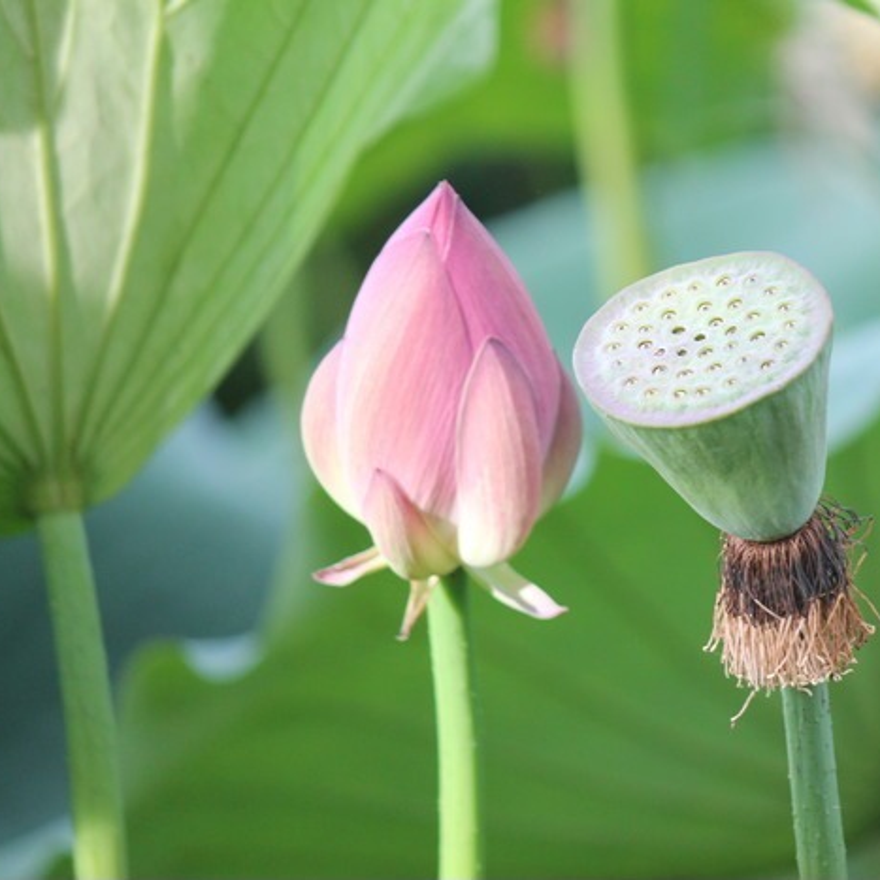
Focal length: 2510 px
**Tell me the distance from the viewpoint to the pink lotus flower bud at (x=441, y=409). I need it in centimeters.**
77.6 cm

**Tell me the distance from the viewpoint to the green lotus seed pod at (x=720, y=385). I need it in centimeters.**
69.9 cm

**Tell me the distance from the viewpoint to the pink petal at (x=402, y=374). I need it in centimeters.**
77.0 cm

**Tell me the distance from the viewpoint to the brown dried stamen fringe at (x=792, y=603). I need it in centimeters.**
72.3 cm

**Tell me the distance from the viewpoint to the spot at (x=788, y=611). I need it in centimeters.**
72.3 cm

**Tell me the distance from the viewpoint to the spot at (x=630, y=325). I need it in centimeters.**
73.2 cm

